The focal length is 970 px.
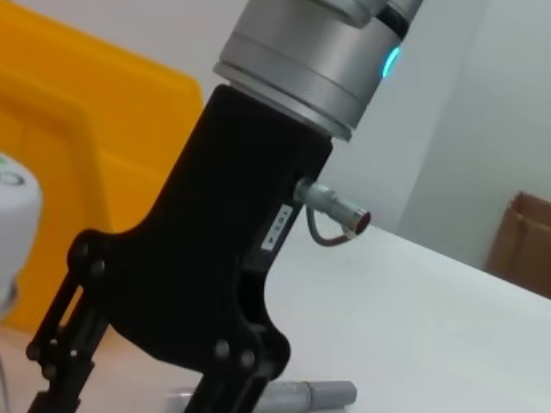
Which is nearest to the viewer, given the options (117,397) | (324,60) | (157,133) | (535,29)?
(324,60)

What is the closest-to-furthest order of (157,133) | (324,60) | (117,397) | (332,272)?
(324,60) < (117,397) < (157,133) < (332,272)

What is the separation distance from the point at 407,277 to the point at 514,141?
2.455m

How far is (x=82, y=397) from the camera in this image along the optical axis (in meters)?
0.446

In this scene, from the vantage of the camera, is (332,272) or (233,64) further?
(332,272)

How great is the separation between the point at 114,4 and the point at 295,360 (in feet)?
1.484

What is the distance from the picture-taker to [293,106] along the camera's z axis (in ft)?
1.075

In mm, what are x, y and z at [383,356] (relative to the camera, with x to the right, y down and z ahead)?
(66, 91, 599)

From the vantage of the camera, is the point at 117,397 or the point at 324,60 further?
the point at 117,397

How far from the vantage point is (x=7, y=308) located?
0.505ft

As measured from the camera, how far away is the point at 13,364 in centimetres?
45.4

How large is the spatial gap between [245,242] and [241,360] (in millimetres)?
39

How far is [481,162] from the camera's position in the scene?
313.4 cm

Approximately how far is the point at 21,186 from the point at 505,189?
10.176 feet

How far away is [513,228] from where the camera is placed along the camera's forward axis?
2806mm

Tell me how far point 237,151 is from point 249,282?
46 millimetres

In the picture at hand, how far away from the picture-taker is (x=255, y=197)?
1.083ft

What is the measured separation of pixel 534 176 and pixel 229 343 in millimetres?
2930

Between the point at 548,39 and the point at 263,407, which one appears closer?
the point at 263,407

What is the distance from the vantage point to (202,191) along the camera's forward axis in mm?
336

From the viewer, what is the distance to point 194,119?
56.1cm

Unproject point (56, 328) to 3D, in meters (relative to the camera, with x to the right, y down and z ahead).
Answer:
(-0.081, 0.045, 0.374)

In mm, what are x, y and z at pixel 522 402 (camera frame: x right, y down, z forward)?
(153, 121, 608)
